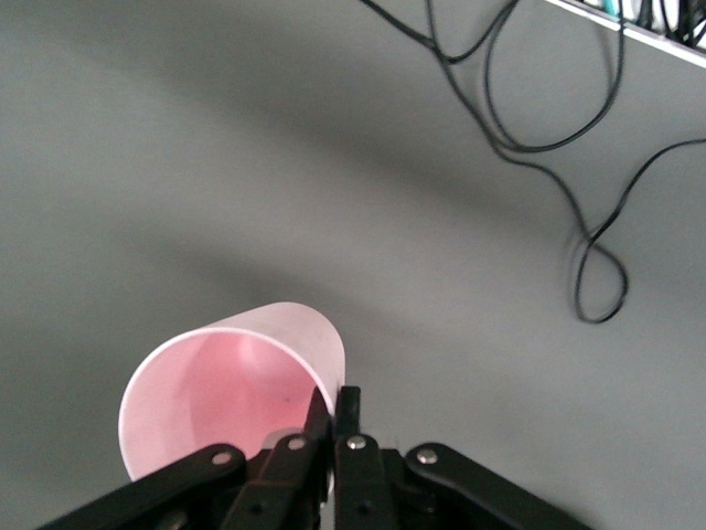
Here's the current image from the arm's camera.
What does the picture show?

A black gripper is at a pink cup lying on its side on a plain grey surface, with dark cables looping across the upper right.

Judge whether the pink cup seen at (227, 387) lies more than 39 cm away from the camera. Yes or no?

No.

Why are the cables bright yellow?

The cables aren't yellow; they are black or dark grey.

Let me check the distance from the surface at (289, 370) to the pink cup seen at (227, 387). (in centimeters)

Looks like 3.6 cm.

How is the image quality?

Slightly soft and grainy

